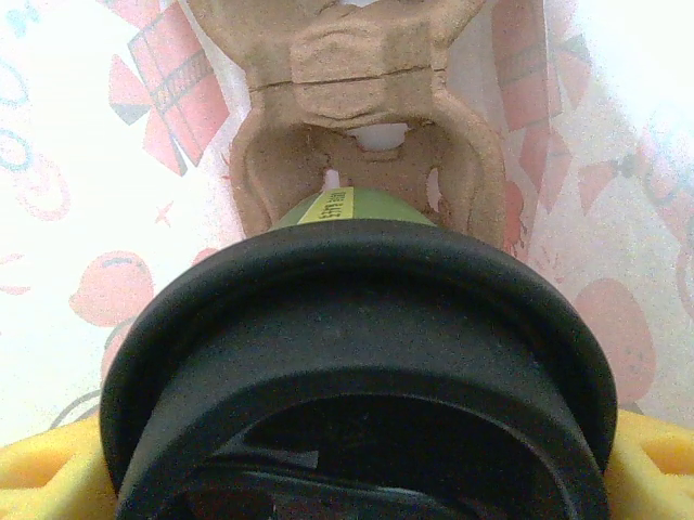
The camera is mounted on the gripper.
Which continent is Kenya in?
Kenya is in Africa.
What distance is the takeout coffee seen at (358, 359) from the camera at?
51 millimeters
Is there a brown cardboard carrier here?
Yes, there is a brown molded cardboard carrier.
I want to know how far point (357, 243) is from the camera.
61 millimeters
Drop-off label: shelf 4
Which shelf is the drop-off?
The drop-off is shelf 4.
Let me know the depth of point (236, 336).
61 millimeters
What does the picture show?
A green cup with a black lid is seen up close between yellow gripper fingers, with a brown cardboard cup carrier on a white surface with reddish prints.
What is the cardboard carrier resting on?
The cardboard carrier is on a white surface with a reddish printed pattern.
